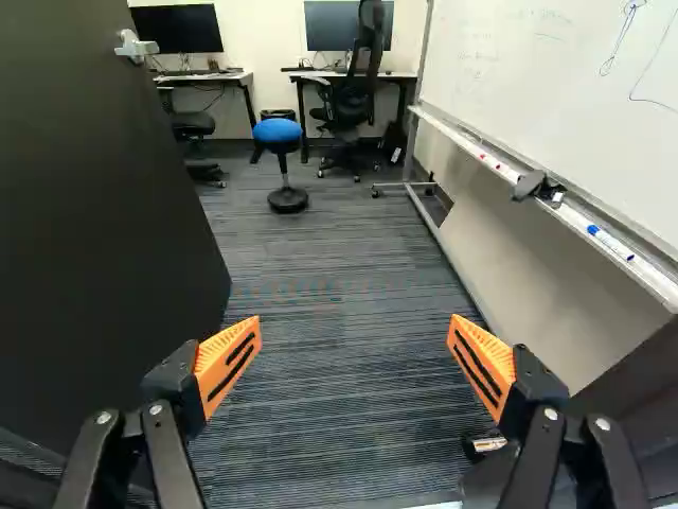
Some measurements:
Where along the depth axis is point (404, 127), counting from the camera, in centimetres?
The z-distance from the camera to point (404, 127) is 291.2 cm.
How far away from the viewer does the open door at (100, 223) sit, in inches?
The range from the camera to the open door at (100, 223) is 20.1 in.
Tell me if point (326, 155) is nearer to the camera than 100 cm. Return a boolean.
False
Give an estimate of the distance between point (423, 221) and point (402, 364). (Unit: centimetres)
Measured in 3D, the distance from point (423, 221) to point (402, 364) is 116.4 cm.
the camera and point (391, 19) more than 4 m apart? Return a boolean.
False
